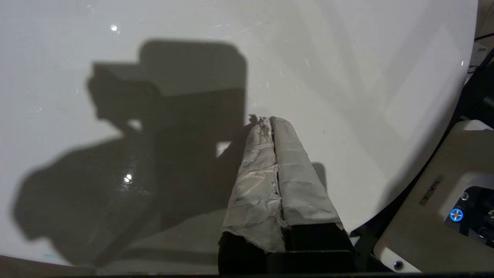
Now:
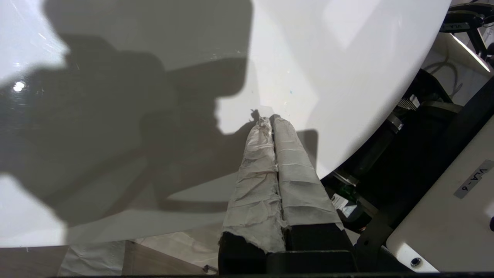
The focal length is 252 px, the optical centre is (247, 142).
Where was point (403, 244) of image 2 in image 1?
[385, 248]
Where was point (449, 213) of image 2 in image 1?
[417, 219]
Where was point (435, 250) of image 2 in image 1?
[409, 249]
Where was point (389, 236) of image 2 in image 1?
[375, 245]
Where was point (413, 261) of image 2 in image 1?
[396, 265]
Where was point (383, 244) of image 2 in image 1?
[371, 252]
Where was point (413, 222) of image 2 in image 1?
[392, 230]
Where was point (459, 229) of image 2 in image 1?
[424, 229]
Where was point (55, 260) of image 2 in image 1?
out of view
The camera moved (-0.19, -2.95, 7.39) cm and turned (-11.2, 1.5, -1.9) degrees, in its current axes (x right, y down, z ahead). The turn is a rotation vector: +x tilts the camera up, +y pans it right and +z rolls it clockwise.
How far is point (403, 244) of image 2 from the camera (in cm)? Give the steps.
Match in image 1: (385, 248)
Lens distortion: small
Without the rotation = (385, 248) rotated by (11.2, -1.5, 1.9) degrees = (366, 197)
Parallax in y = 197 - 244 = -47 px
Pixels from centre = 197 - 142 = 55 px
Depth = (focal length * move down - pixels from centre * move ahead) / parallax = (252 * (-2.95) - 55 * 7.39) / (-47) = (-743.4 - 406.45) / (-47) = -1149.85 / (-47) = 24.5 cm
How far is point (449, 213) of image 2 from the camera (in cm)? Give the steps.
Match in image 1: (417, 219)
Lens distortion: small
Without the rotation = (417, 219) rotated by (11.2, -1.5, 1.9) degrees = (399, 172)
Parallax in x = 399 - 449 = -50 px
Pixels from centre = 399 - 247 = 152 px
Depth = (focal length * move right - pixels from centre * move ahead) / parallax = (252 * (-0.19) - 152 * 7.39) / (-50) = (-47.88 - 1123.28) / (-50) = -1171.16 / (-50) = 23.4 cm
